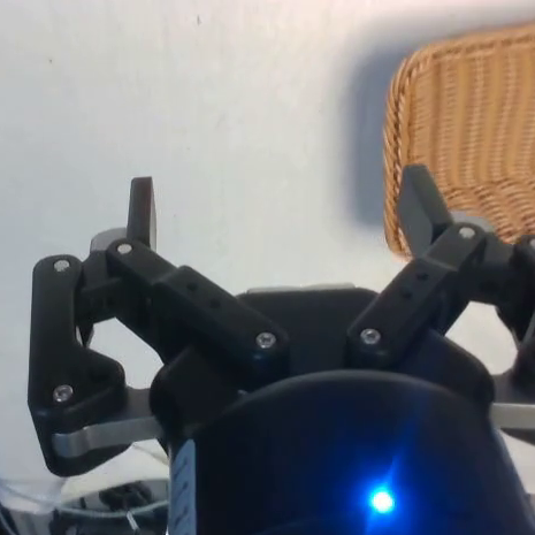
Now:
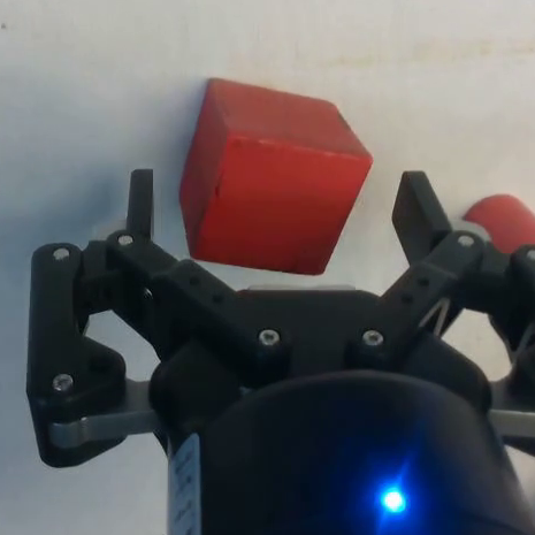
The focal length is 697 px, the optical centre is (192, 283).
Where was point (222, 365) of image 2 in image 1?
moved
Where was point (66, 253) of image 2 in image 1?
moved
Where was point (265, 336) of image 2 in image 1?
moved
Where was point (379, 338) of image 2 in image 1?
moved
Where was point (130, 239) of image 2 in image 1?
moved
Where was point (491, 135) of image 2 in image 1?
out of view
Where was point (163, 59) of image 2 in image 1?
out of view
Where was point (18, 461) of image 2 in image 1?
out of view
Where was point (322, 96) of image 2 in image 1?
out of view
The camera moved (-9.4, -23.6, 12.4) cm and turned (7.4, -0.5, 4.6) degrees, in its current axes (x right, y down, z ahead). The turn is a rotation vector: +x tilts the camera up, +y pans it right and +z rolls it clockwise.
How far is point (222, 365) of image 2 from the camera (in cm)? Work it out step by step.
Match in image 1: it moved, so can't triangulate
Estimated depth ≈ 14.3 cm
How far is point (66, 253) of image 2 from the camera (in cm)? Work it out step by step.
Match in image 1: it moved, so can't triangulate
Estimated depth ≈ 18.3 cm
